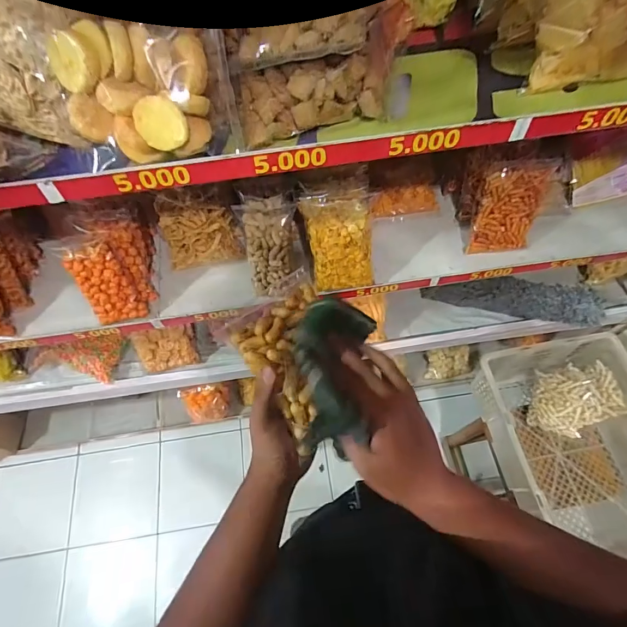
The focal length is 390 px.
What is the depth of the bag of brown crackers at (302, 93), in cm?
40.8
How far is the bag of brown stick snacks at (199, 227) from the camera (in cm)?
66.5
